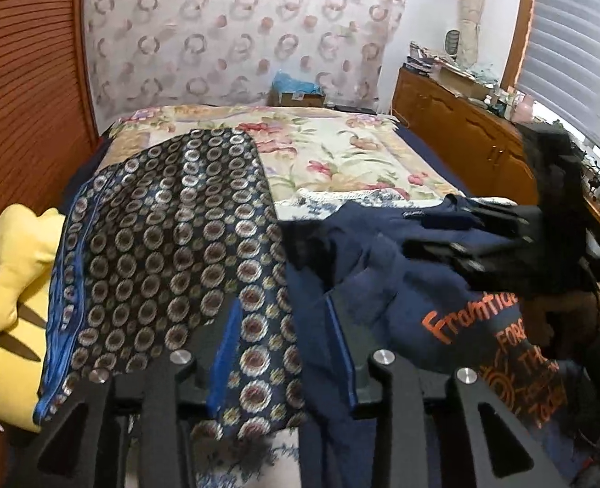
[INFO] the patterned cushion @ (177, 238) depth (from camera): 19cm
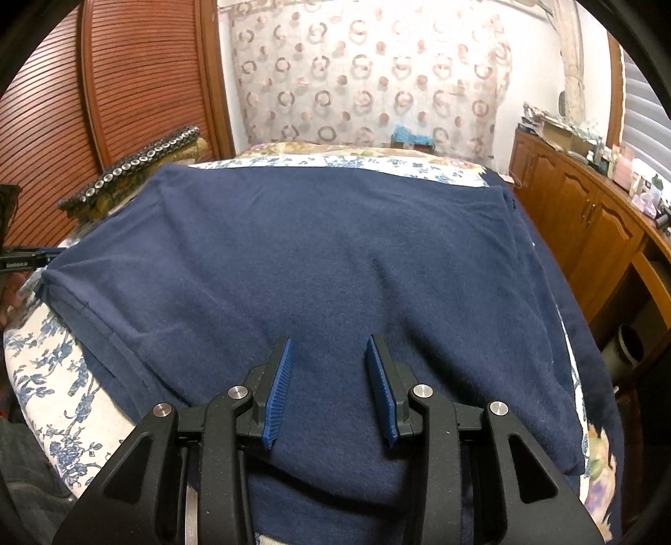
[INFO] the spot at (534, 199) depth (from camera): 132cm
